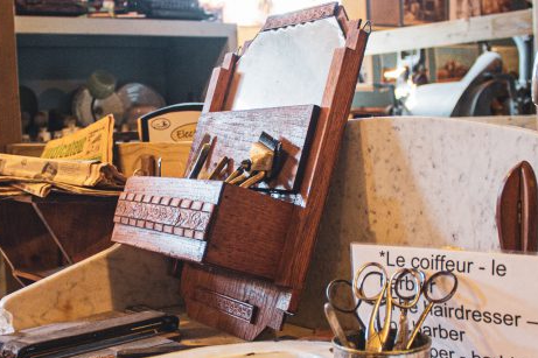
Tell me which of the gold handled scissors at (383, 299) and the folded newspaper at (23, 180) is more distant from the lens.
folded newspaper

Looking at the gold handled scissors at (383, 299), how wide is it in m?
0.07

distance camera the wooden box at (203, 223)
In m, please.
1.63

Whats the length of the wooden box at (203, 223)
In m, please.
0.24

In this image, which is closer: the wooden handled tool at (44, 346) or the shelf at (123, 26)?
wooden handled tool

